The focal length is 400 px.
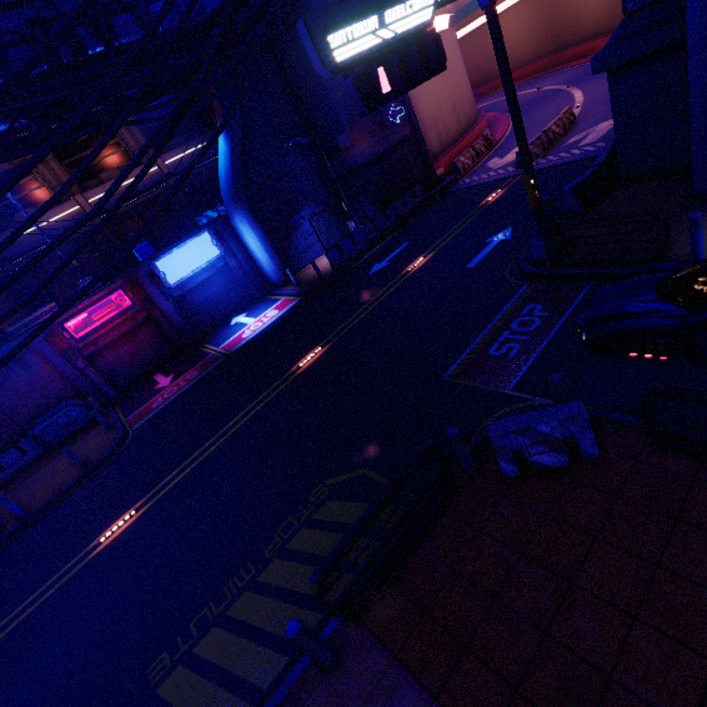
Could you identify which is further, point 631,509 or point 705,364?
point 705,364

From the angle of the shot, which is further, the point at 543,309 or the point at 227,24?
the point at 543,309

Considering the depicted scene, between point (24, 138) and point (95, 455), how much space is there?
16115 millimetres

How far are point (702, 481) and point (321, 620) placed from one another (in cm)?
586

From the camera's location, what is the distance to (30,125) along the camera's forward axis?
14612 mm

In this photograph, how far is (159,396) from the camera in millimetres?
18519

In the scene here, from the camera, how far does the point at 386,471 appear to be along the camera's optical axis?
8.19 metres

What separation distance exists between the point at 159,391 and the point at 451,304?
560 inches

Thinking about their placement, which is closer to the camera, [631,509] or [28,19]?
[631,509]

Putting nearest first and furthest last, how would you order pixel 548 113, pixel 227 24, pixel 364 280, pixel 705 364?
1. pixel 227 24
2. pixel 705 364
3. pixel 364 280
4. pixel 548 113

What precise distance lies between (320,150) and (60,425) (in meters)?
18.6

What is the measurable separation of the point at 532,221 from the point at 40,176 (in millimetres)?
25891

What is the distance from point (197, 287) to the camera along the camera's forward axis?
2338cm

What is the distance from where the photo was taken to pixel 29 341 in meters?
2.29

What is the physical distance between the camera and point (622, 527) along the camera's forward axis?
5.11 m

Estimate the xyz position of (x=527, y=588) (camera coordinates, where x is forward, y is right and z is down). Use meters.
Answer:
(5.08, 2.28, 3.09)

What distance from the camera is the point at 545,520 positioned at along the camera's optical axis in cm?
567

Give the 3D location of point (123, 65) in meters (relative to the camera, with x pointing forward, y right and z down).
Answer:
(2.16, -1.19, -1.49)

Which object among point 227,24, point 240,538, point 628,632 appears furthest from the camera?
point 240,538

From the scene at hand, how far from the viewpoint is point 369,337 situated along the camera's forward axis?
44.0ft

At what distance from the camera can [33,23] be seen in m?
12.6

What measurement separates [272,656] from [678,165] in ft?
54.9

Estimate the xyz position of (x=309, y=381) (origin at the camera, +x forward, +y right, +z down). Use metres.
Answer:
(12.92, -1.41, 0.92)
